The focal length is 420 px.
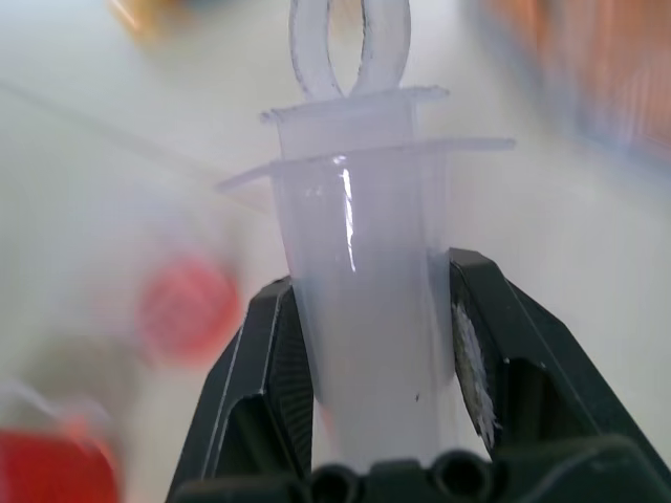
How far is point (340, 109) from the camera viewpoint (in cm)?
7.4

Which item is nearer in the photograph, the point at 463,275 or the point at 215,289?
the point at 463,275

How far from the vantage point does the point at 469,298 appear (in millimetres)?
69

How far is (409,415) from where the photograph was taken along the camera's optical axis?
8.5 cm

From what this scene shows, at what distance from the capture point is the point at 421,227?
7.8 centimetres

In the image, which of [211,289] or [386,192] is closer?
[386,192]

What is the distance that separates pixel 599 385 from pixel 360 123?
0.057 metres

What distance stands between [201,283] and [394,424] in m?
0.178

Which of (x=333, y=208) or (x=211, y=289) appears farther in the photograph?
(x=211, y=289)

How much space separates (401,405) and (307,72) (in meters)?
0.069

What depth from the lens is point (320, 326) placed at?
0.081m

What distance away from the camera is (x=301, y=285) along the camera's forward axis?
0.263ft

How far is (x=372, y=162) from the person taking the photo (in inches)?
2.94

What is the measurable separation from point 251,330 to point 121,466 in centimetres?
18.6

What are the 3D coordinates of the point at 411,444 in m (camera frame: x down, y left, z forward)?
(0.041, -0.017, 0.087)

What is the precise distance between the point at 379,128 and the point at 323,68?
16 millimetres

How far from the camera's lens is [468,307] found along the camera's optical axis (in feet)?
0.229

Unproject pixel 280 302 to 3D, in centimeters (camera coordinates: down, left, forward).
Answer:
(1.0, 0.9, 7.6)

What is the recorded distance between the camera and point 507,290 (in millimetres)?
69

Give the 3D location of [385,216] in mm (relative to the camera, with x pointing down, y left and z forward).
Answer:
(-6, -10, 77)

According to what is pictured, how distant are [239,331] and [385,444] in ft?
0.136
